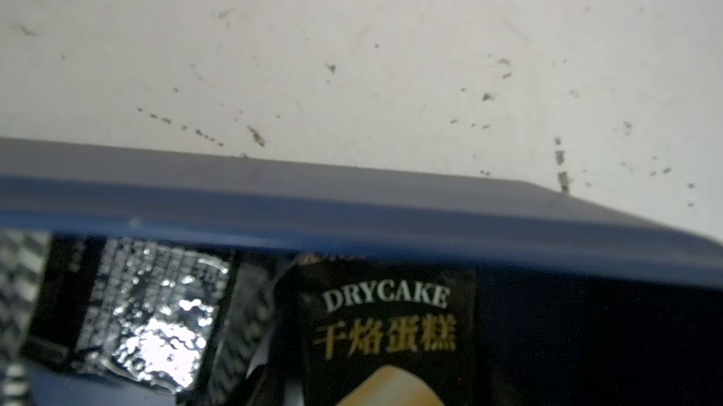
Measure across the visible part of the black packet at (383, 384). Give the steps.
Physical span: about 3.5 cm
Edge pixels: (303, 385), (474, 383)
Span in pixels = sqrt((474 - 303)^2 + (385 - 383)^2) = 171 px
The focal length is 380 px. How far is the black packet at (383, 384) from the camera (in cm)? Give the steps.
Depth = focal length * physical span / span in pixels = 380 * 3.5 / 171 = 7.8 cm
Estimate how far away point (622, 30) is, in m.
0.097
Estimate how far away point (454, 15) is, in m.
0.095
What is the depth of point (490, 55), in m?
0.096
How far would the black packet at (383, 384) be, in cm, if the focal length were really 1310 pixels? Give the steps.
Depth = focal length * physical span / span in pixels = 1310 * 3.5 / 171 = 26.8 cm
